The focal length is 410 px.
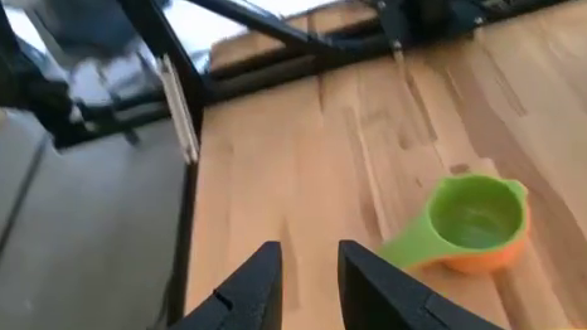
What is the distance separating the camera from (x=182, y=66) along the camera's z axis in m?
0.601

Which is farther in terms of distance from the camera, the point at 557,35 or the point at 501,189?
the point at 557,35

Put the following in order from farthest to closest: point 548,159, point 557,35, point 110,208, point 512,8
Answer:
point 110,208
point 512,8
point 557,35
point 548,159

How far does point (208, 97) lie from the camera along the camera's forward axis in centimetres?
65.3

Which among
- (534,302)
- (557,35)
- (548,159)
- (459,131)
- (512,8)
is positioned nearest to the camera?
(534,302)

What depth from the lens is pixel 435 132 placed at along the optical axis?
500 mm

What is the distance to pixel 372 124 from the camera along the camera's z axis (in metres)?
0.538

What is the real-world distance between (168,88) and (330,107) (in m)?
0.236

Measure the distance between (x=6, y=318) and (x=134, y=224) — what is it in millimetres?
659

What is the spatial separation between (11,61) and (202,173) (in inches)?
13.13

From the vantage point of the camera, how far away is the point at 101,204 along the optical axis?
6.256 feet

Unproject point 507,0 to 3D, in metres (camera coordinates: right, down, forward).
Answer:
(0.293, -0.226, 0.586)

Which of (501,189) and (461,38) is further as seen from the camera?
(461,38)

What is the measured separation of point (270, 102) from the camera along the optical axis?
0.625m

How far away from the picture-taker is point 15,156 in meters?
2.419

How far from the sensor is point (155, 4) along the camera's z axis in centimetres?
52.6

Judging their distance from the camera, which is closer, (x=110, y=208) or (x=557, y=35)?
(x=557, y=35)

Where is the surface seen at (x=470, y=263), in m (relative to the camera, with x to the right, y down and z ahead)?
(0.154, 0.087, 0.358)

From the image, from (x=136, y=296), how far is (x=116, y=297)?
0.311 feet

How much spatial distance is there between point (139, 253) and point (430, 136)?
145.6 cm

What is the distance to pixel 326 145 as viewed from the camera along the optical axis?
1.764 feet

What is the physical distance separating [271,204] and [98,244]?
5.009ft

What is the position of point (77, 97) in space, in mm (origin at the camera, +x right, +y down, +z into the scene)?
(-402, -125, 745)
